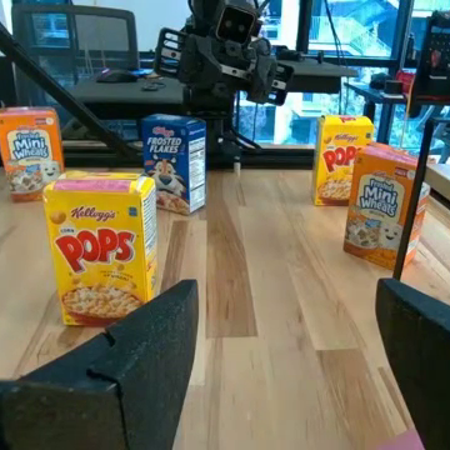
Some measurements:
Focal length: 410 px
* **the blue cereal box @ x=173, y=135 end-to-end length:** 12.8 cm
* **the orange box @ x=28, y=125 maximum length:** 12.6 cm
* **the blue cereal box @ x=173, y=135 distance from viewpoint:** 51.5 cm
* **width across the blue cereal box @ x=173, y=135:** 8.1 cm
